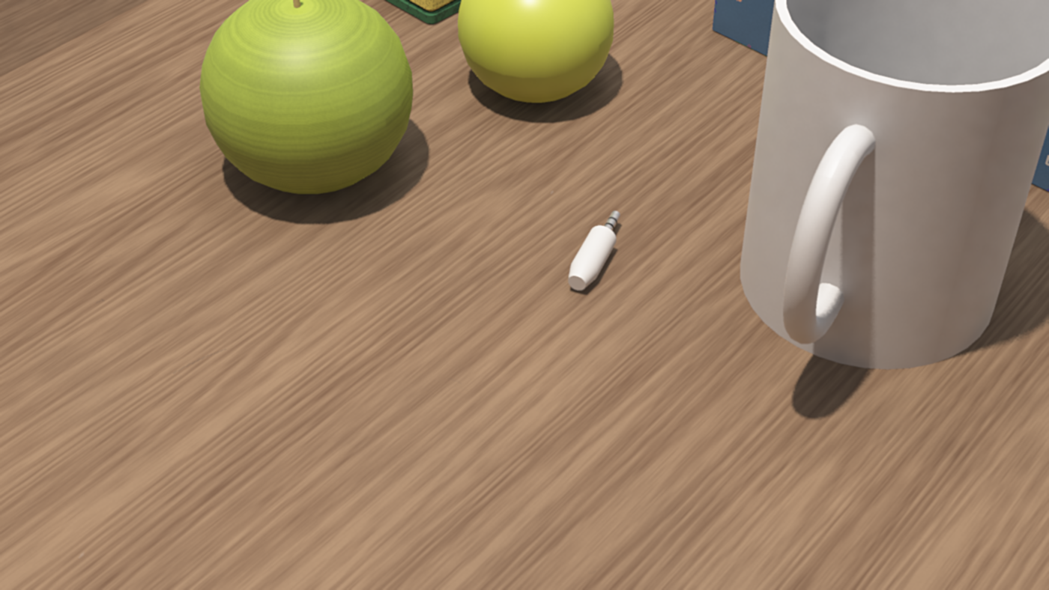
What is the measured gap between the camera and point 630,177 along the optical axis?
55.3 cm

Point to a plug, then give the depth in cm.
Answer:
(593,254), 50.5 cm

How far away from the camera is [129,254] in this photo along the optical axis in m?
0.52

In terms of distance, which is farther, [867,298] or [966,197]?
[867,298]

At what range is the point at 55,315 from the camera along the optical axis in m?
0.50

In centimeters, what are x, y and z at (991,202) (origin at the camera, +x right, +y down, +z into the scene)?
(14.0, -2.8, 43.6)

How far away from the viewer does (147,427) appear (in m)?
0.46

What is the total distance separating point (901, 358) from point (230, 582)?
0.22m

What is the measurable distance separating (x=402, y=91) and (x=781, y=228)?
14.7 centimetres

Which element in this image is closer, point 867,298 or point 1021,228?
point 867,298

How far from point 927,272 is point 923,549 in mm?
85

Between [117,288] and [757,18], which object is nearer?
[117,288]

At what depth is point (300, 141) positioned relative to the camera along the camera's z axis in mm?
502

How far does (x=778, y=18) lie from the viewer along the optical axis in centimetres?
43.3

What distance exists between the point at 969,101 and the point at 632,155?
17.8cm

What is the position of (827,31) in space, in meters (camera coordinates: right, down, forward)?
(0.101, -0.087, 0.483)

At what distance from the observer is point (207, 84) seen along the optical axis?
0.51 m

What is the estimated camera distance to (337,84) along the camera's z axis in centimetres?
49.9
